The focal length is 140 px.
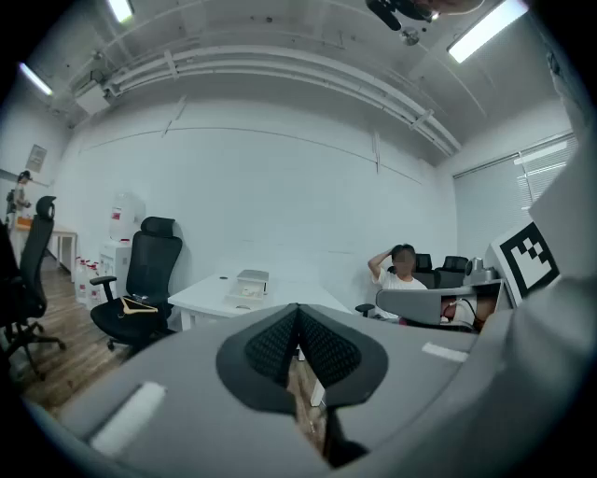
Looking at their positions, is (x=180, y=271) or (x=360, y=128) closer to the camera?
(x=180, y=271)

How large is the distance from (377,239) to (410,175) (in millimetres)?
1158

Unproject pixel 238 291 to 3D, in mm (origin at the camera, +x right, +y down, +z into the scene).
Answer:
(-316, 288, 676)

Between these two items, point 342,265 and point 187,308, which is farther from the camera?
point 342,265

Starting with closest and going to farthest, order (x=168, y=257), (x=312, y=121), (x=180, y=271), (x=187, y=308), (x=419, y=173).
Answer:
(x=187, y=308), (x=168, y=257), (x=180, y=271), (x=312, y=121), (x=419, y=173)

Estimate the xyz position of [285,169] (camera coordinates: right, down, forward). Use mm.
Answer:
(-119, -627, 1229)

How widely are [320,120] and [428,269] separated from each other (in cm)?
219.8

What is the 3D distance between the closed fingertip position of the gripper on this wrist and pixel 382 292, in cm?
10.0

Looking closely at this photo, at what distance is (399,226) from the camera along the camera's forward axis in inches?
57.30

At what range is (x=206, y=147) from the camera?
3.592 ft

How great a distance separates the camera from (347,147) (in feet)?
4.534

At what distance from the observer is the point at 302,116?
1.304 metres

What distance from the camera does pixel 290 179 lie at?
1.231 meters

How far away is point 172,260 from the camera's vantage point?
2.943 ft

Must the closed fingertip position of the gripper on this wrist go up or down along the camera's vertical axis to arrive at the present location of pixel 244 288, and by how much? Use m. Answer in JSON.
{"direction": "down", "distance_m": 0.247}

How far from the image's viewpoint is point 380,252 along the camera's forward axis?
137.5 centimetres

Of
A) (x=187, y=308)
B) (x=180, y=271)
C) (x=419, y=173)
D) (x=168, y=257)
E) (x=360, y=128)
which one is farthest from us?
(x=419, y=173)

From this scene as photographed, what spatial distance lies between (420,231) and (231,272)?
7.383 ft

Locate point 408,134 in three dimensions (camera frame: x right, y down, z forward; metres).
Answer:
(1.799, -1.681, 1.660)

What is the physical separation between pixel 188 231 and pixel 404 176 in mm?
2525

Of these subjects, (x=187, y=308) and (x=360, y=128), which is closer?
(x=187, y=308)

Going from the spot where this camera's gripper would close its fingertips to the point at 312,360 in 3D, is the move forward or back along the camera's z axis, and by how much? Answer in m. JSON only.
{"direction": "back", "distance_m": 0.028}

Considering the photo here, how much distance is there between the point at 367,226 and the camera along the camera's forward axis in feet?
4.465

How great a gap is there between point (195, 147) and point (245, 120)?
0.587 m

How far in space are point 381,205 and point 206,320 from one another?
175.8cm

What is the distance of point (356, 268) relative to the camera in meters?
1.310

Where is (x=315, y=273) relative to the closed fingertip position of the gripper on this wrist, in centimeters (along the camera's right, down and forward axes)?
(14.4, 27.0, 111.8)
